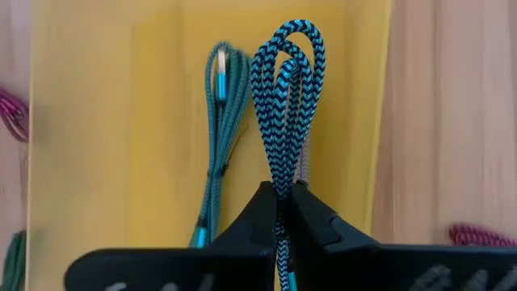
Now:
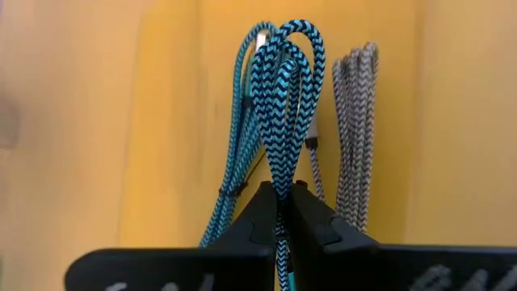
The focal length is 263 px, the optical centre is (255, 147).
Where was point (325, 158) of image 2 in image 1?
hidden
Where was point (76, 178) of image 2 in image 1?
[86, 168]
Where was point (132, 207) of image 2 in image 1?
[135, 189]
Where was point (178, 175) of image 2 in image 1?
[171, 162]
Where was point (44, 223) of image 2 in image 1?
[61, 206]
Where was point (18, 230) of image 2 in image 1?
[40, 213]
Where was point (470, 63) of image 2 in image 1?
[389, 69]
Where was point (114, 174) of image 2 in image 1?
[118, 163]
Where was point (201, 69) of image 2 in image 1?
[185, 76]
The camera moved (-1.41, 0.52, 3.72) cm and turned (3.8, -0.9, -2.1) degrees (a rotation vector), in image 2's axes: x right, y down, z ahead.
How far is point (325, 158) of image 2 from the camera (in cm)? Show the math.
Match in image 1: hidden, so can't triangulate
Estimated depth: about 13.0 cm
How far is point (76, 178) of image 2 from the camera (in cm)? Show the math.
Match in image 1: (86, 168)
Lens distortion: small
Corrected for the turn = (86, 168) rotated by (-3.8, 0.9, 2.1) degrees = (90, 179)
Disparity in x = 90 - 76 = 14 px
Pixels from centre = 90 - 255 = -165 px
Depth = (focal length * move right - pixels from centre * move ahead) / disparity = (263 * (-1.41) - (-165) * 3.72) / 14 = (-370.83 - (-613.8)) / 14 = 242.97 / 14 = 17.4 cm
